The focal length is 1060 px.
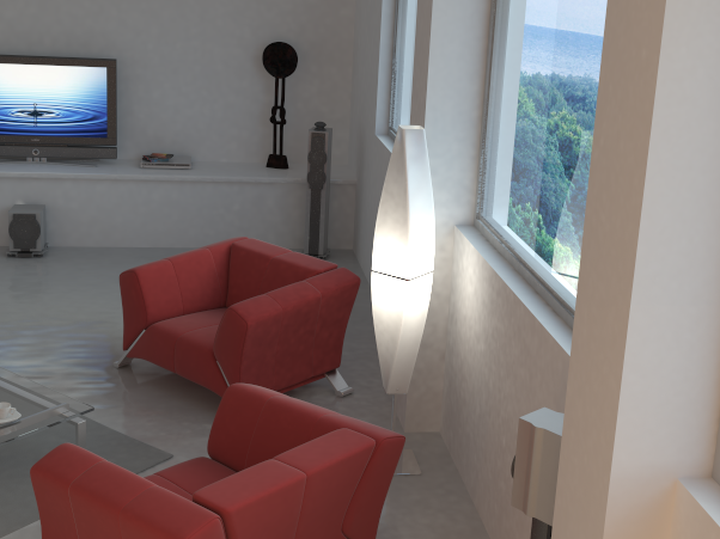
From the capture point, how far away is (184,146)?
961 centimetres

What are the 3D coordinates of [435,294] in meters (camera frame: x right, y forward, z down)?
(0.41, 5.75, 0.13)

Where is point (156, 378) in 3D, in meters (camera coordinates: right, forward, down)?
(-1.24, 6.53, 0.66)

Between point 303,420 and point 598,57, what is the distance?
1895 mm

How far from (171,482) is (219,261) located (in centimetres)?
244

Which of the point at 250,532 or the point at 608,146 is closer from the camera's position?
the point at 608,146

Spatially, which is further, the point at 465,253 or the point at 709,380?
the point at 465,253

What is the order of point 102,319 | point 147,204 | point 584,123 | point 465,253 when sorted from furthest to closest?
point 147,204
point 102,319
point 465,253
point 584,123

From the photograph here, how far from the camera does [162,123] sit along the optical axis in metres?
9.53

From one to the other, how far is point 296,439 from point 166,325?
2.05 metres

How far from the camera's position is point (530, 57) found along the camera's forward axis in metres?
4.76

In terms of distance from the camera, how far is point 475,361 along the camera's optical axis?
5216mm

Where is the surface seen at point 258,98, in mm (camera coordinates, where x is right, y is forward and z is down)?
(-916, 9574, -1551)

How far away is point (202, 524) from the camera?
3575 mm

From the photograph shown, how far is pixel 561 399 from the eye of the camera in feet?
13.0

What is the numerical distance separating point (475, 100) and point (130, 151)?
193 inches

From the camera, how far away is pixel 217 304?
671 cm

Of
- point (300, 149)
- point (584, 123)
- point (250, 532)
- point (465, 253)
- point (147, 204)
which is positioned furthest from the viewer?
point (300, 149)

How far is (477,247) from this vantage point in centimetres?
523

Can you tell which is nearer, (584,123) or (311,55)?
(584,123)

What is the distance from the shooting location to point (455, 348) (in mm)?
5634

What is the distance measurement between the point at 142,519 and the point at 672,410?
1814 mm

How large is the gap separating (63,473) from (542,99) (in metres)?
2.48
